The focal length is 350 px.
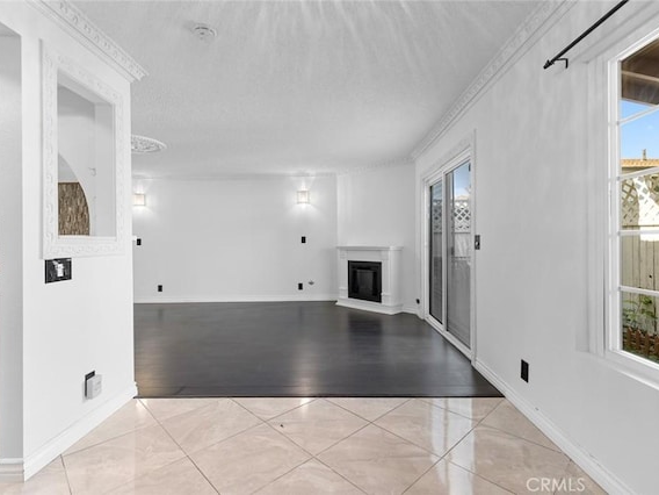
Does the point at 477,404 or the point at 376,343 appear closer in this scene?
the point at 477,404

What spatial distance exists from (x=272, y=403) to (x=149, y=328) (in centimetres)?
297

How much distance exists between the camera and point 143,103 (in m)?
3.24

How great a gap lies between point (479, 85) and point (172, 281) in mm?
6095

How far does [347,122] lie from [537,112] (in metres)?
2.06

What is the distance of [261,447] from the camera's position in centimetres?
190

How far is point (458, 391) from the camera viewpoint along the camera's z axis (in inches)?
102

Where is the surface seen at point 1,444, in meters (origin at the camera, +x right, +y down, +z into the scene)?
(-1.58, 0.95, 1.67)

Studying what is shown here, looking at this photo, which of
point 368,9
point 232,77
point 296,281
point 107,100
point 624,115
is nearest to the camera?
point 624,115

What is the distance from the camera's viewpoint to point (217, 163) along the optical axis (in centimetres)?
566

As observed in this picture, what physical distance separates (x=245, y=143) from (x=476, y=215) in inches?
120

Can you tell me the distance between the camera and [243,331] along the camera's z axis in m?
4.39

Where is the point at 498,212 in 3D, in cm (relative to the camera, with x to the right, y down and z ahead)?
(130, -27, 265)

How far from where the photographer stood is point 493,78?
8.65 ft

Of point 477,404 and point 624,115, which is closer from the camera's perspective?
point 624,115

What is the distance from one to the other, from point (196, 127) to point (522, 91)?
10.7 ft

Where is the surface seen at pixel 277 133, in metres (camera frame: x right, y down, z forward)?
(-0.62, -1.38, 4.16)

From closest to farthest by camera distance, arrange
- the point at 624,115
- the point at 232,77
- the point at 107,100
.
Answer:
the point at 624,115
the point at 107,100
the point at 232,77

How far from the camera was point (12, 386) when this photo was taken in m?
1.66

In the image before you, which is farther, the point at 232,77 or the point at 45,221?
the point at 232,77

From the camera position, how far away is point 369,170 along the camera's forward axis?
6.12 meters

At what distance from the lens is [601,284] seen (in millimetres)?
1688

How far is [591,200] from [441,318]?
2.98 m
